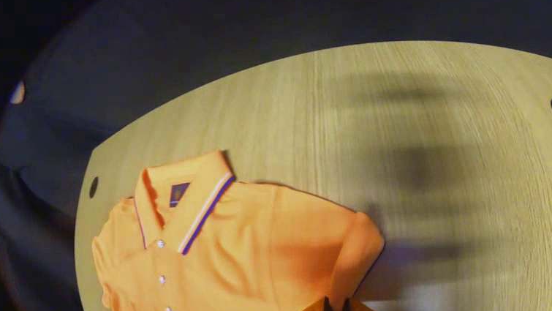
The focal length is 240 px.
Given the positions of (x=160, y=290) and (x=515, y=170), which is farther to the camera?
(x=160, y=290)

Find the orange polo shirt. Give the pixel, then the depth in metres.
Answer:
(207, 276), 0.188 metres

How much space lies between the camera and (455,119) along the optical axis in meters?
0.165

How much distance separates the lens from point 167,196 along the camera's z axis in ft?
0.883

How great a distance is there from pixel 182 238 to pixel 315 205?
0.146 meters

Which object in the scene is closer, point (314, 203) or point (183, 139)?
point (314, 203)

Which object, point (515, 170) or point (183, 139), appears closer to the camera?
point (515, 170)

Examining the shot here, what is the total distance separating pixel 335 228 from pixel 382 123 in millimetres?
113

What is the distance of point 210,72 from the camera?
0.333 m

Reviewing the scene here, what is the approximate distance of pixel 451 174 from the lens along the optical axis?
5.69 inches

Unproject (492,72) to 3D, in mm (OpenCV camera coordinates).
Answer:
(231, -133, 170)

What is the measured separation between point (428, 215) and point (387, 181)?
4.4 cm

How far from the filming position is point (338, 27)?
24.0cm

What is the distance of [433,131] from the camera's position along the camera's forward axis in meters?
0.169

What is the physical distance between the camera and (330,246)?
16.0 centimetres

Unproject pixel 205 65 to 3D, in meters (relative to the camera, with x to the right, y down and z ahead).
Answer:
(-0.109, -0.153, 0.316)

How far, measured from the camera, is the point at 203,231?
0.214 metres

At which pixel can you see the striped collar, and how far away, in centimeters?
[188,199], 23.6 centimeters

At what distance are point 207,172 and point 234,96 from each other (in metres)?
0.129
